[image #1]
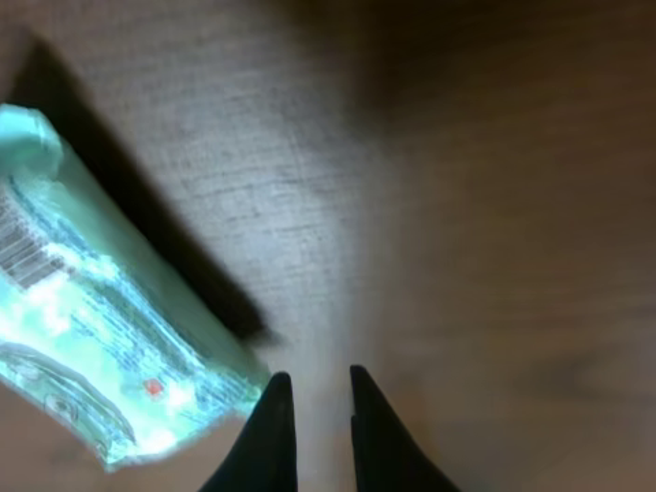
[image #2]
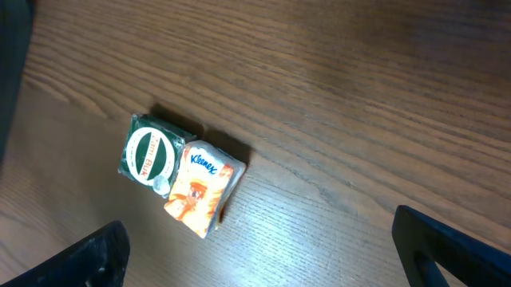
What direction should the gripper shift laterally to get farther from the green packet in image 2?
right
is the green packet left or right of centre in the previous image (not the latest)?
left
